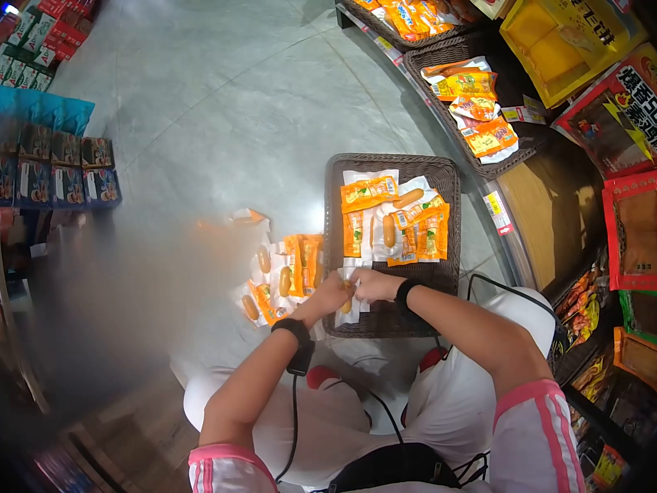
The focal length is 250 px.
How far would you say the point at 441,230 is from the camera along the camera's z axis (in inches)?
19.88

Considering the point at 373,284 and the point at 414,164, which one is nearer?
the point at 373,284

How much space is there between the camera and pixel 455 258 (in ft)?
1.62

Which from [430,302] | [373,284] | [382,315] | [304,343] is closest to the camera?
[430,302]

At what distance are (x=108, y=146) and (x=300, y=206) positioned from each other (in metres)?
0.78

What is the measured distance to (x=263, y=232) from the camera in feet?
1.95

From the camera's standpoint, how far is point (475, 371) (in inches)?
11.18

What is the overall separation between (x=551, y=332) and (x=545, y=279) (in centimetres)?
24.5

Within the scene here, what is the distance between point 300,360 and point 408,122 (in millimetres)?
573

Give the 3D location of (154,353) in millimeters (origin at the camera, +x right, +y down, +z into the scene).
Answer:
(-586, 374, 656)

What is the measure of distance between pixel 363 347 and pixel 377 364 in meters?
0.07

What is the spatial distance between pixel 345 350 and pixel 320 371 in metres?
0.10

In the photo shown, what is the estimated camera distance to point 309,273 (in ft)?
1.75

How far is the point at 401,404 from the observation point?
2.049 ft

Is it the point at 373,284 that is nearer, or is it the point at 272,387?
the point at 272,387

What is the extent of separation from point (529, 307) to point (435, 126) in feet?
1.56

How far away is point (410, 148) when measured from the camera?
1.828 feet

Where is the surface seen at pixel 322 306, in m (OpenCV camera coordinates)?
(-0.010, 0.097, 0.404)

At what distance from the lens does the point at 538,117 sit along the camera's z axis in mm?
388

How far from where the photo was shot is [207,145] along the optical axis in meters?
0.60

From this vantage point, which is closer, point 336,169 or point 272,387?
point 272,387

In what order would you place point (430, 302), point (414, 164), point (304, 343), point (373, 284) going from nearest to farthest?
point (430, 302), point (304, 343), point (373, 284), point (414, 164)

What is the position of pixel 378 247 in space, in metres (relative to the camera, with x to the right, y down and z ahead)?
(0.108, 0.003, 0.544)
